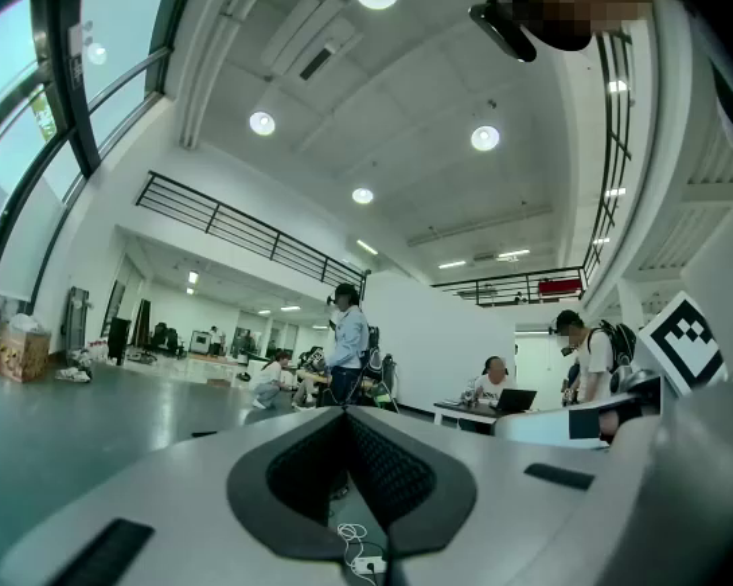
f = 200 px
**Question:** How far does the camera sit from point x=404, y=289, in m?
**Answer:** It's roughly 5.160 m from the lens.

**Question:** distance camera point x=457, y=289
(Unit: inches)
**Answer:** That's 253.5 in.

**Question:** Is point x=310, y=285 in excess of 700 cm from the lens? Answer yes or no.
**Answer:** No.

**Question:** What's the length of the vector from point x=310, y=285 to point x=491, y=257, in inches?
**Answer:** Roughly 238.1 in in a straight line.

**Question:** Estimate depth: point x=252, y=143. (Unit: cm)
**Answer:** 351.1 cm or so.

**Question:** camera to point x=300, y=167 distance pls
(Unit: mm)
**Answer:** 4485 mm.

